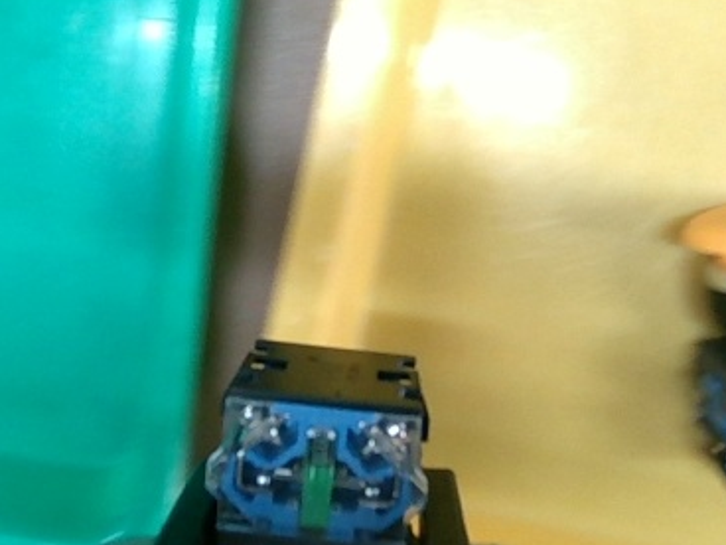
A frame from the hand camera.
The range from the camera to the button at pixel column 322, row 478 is 13.1 centimeters.
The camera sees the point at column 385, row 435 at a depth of 13.3 centimeters.
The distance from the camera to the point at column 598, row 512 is 23.7 centimeters.
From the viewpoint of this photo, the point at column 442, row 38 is 21.1 centimeters away.
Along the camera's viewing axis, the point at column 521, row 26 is 21.0 centimeters out.
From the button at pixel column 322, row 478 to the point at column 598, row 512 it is 13.9 centimeters.
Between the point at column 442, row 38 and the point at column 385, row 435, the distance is 12.3 centimeters.
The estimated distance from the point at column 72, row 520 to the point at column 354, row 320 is 10.0 centimeters.
